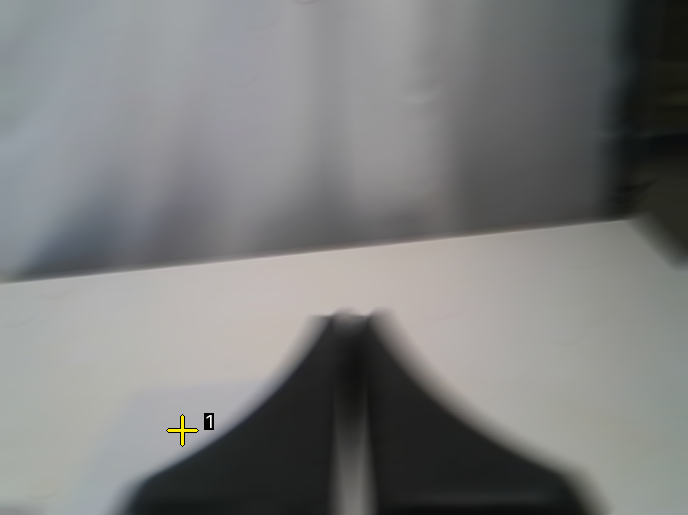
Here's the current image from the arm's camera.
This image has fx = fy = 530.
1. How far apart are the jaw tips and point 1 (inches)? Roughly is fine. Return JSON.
{"estimate_in": 16}
